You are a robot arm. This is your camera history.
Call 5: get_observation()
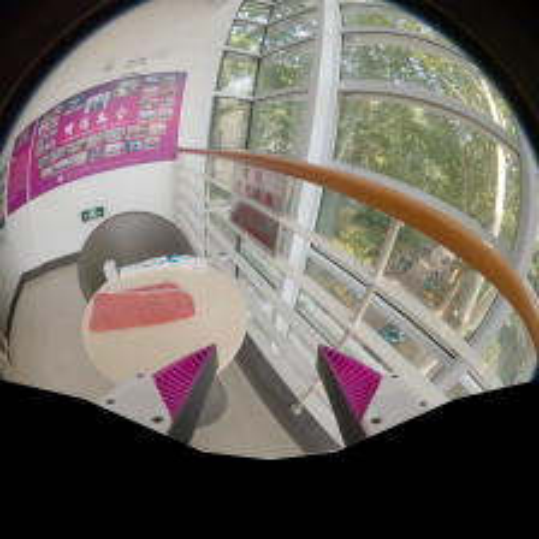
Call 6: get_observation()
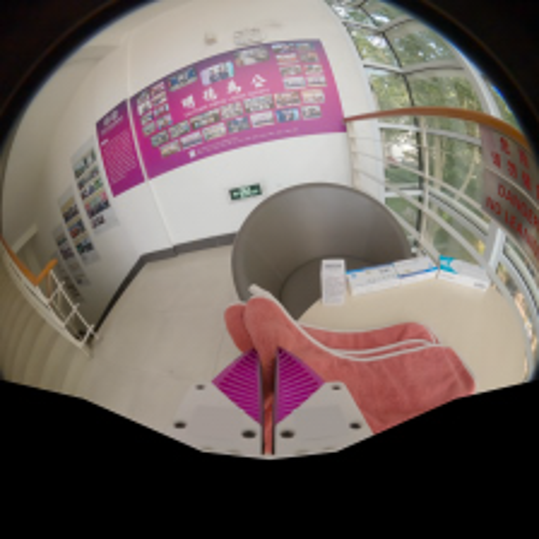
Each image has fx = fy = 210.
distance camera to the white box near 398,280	371 millimeters
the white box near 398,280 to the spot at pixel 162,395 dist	1359 millimeters
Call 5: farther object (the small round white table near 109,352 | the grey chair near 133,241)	the grey chair
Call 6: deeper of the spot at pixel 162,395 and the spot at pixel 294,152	the spot at pixel 294,152
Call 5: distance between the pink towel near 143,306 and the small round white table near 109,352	197 millimeters
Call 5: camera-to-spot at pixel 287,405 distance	1078 millimeters
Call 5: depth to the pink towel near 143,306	573 millimeters
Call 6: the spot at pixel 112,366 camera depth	1210 millimeters
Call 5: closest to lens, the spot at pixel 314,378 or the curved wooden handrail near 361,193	the curved wooden handrail near 361,193
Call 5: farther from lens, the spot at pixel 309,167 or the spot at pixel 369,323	the spot at pixel 369,323
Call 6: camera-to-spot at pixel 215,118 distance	1648 millimeters
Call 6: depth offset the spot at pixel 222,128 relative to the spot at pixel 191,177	-317 millimeters
